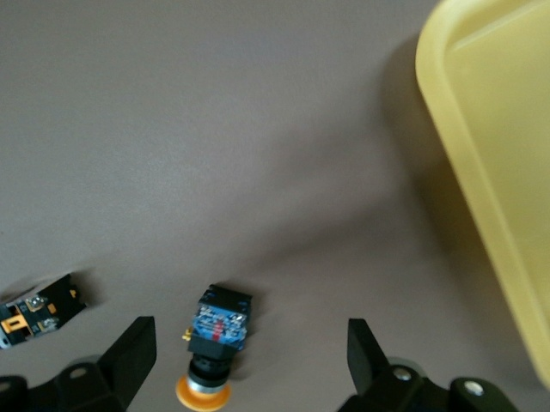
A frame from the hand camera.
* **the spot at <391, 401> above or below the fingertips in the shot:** below
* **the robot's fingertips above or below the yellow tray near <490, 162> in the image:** below
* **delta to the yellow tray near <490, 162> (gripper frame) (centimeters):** right by 14.7, up by 8.2, forward by 5.4
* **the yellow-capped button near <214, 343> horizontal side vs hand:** left
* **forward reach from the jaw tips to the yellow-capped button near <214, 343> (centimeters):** 4.8
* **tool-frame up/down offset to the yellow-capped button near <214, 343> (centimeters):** down by 3.5
